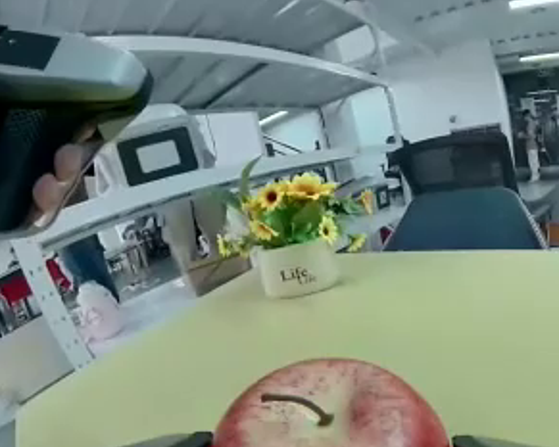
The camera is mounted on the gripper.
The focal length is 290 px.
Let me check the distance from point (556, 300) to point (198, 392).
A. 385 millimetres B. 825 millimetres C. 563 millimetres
A.

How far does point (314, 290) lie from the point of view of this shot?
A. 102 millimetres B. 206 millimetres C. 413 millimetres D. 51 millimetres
C.

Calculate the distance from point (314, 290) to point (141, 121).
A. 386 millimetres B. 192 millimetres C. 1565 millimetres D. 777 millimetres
D.

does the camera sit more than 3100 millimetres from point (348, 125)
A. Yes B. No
B.

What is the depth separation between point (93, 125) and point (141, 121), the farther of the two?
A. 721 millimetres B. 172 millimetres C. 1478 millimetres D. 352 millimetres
A.

